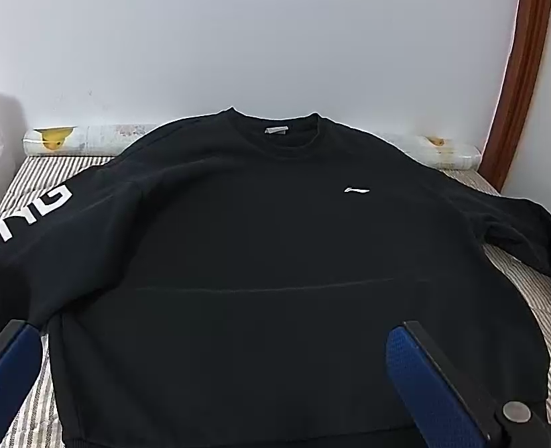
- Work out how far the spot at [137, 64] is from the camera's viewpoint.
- 65.3 centimetres
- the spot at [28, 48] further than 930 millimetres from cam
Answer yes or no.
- no
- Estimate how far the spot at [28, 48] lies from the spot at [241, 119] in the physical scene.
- 41.0 centimetres
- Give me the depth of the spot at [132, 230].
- 44.9 centimetres
